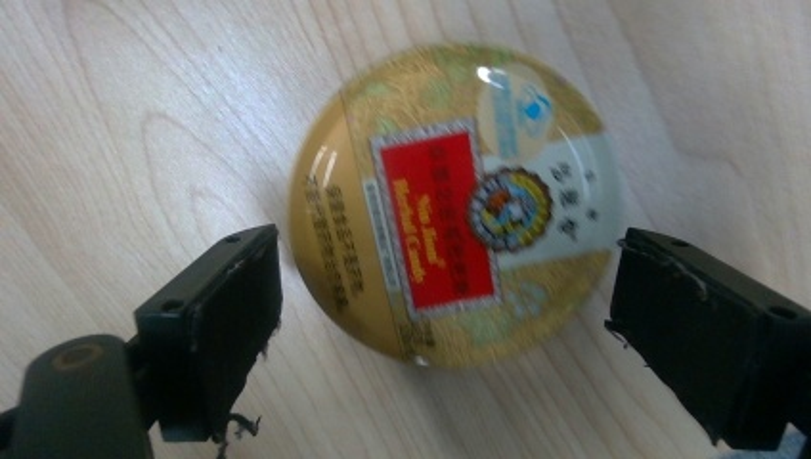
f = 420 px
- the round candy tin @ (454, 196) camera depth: 3.4 inches
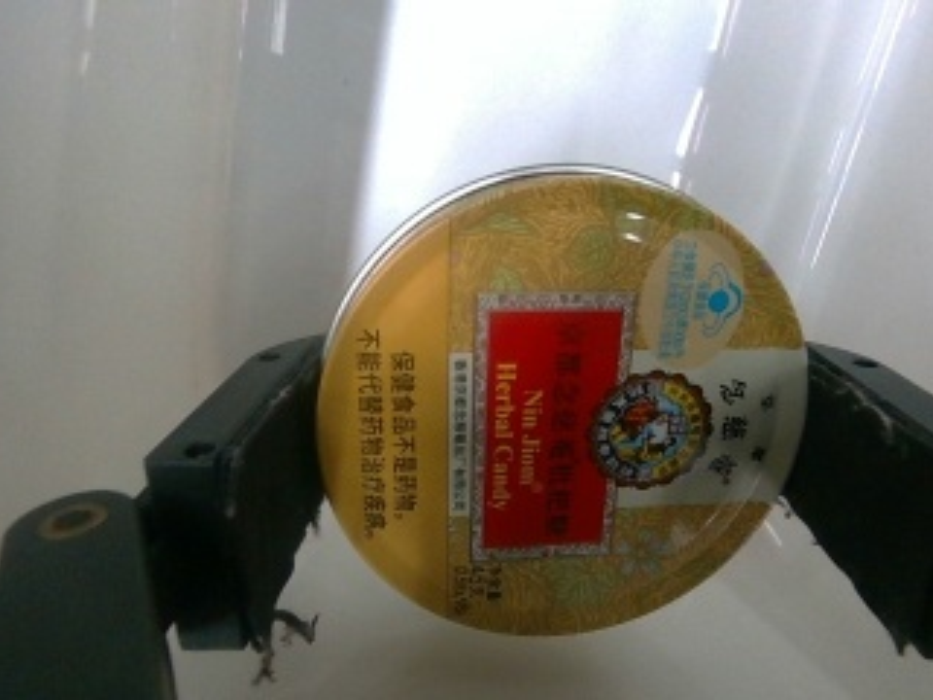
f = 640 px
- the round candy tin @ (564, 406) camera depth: 3.3 inches
